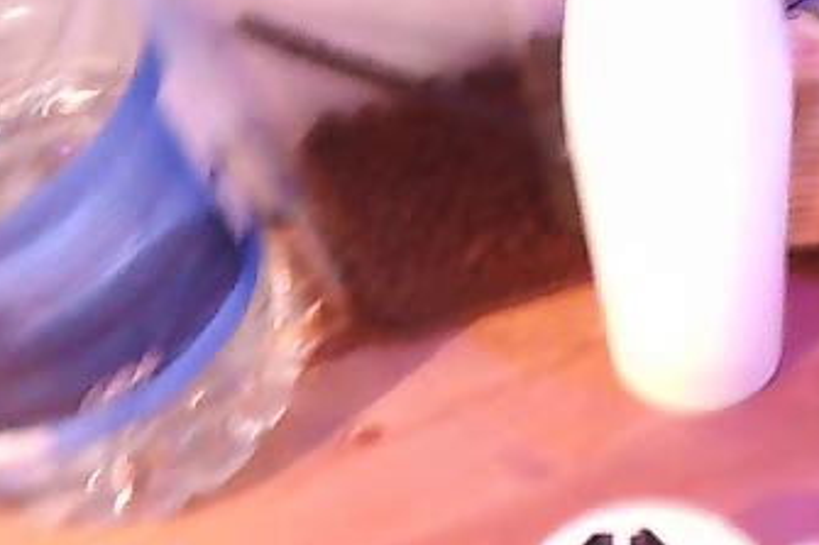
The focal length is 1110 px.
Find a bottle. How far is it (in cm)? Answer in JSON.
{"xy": [678, 98], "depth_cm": 29.3}
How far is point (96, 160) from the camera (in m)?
0.312
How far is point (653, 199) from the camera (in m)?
0.328
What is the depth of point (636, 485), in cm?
41.6
